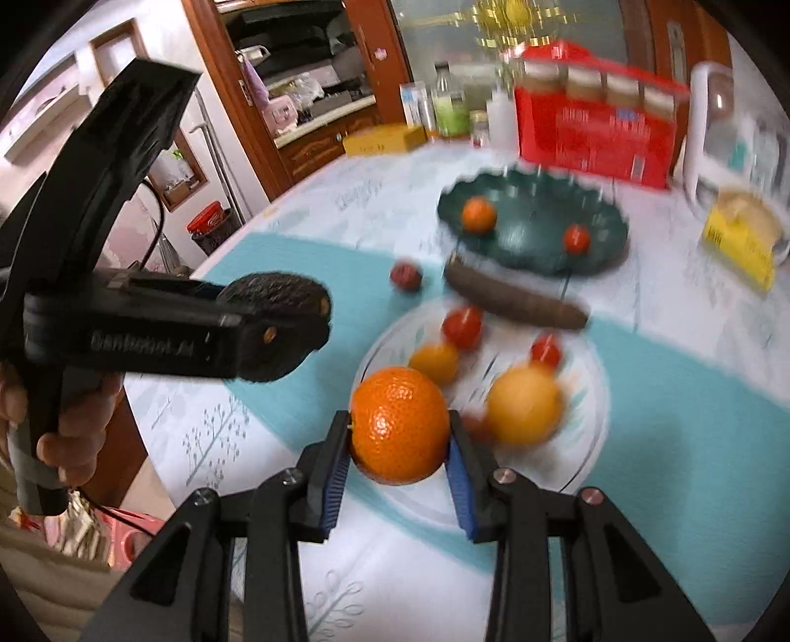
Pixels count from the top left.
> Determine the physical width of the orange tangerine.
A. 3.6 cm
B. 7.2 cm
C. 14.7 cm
A
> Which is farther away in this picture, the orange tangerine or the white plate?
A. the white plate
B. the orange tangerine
A
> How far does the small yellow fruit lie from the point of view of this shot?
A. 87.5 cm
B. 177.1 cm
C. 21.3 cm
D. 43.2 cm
C
